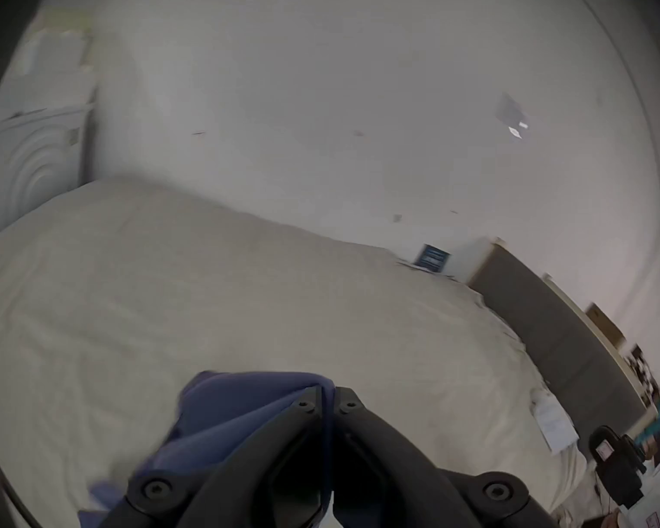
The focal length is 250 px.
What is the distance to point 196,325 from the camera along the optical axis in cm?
41.8

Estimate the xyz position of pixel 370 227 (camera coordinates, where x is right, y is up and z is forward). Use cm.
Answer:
(19.6, 17.8, 116.4)

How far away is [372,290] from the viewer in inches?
31.65

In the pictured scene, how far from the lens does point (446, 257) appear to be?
1.295 m

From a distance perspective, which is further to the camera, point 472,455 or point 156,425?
point 472,455

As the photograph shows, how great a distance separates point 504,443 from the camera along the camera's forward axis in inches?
16.02

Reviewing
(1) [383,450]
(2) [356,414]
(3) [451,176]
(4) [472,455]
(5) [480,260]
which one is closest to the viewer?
(1) [383,450]

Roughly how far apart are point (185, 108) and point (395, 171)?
3.180 ft

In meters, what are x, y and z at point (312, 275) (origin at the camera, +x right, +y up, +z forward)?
(-0.053, -0.034, 0.746)

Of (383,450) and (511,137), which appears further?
(511,137)

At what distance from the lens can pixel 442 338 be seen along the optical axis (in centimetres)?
70.2

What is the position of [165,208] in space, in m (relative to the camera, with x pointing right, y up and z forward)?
(-0.595, 0.212, 0.751)

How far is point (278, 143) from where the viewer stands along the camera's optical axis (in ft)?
3.082

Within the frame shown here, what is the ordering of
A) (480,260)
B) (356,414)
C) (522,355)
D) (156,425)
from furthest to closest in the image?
(480,260), (522,355), (156,425), (356,414)

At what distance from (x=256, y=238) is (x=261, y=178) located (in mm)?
339

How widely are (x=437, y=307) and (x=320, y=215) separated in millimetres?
643

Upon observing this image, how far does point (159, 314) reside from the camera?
0.399 m

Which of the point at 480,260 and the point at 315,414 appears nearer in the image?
the point at 315,414

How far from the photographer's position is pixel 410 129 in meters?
0.947

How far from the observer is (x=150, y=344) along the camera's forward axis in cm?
33.9

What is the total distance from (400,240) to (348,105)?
69.0 cm

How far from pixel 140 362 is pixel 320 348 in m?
0.356

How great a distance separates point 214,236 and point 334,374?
55.5 centimetres
